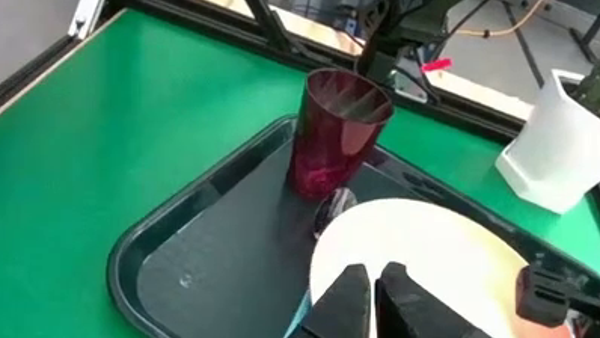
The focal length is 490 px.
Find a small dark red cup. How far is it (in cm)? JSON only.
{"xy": [335, 135], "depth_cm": 44.2}
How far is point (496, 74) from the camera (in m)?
3.180
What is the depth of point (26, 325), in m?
0.334
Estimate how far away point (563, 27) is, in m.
4.402
